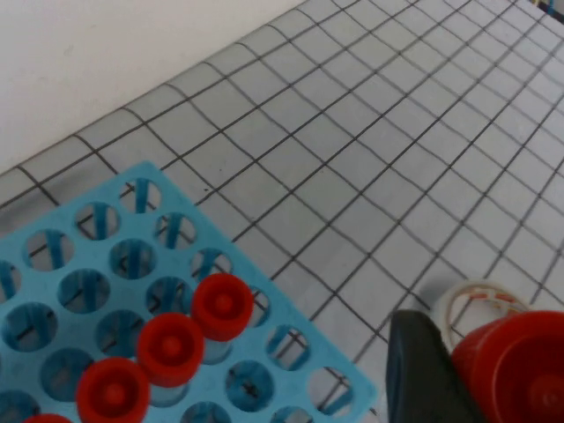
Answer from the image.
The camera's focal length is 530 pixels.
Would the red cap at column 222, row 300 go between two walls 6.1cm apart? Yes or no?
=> yes
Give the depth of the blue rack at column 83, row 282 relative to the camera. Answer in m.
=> approx. 0.306m
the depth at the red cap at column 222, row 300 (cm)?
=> approx. 24.8cm
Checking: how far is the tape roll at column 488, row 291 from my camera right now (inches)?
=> approx. 16.4in
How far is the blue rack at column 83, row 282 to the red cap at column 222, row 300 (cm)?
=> approx. 10.3cm
